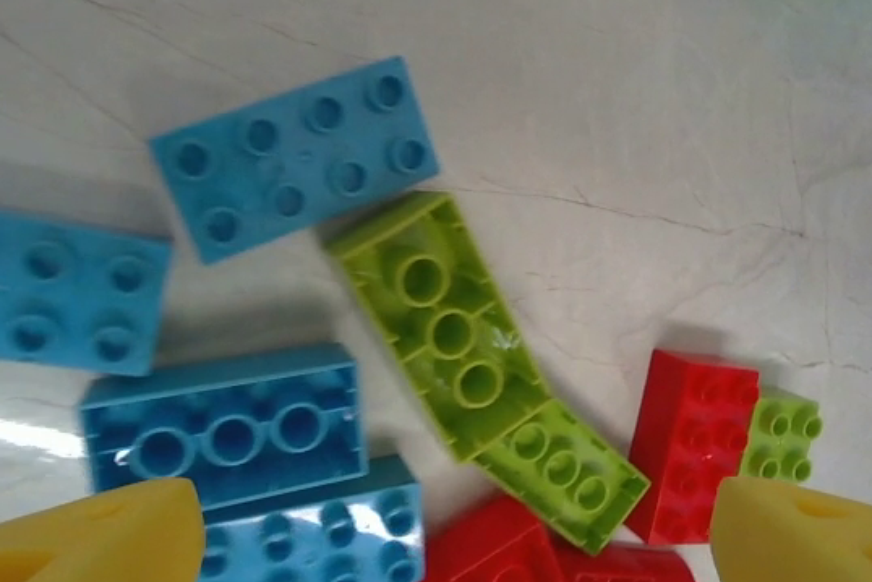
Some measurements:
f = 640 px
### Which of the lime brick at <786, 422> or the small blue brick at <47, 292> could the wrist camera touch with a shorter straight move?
the small blue brick

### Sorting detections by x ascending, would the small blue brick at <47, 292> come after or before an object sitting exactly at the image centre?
before

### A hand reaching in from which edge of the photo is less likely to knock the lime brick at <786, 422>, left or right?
left

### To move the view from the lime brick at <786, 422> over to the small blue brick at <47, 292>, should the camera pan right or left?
left

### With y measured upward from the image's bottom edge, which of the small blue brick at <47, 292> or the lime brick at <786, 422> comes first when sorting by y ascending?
the lime brick

